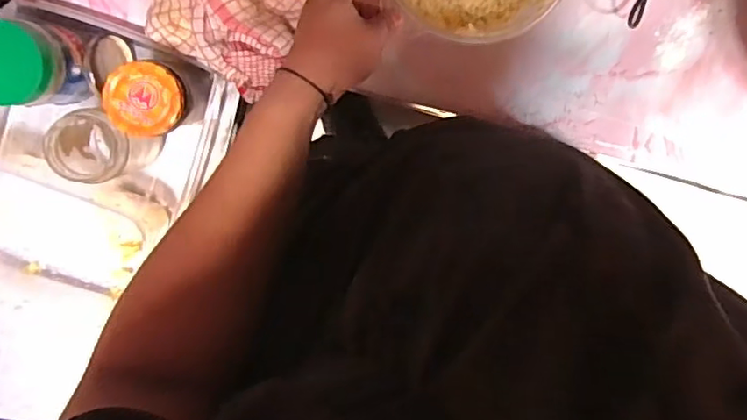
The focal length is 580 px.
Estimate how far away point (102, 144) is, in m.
0.525
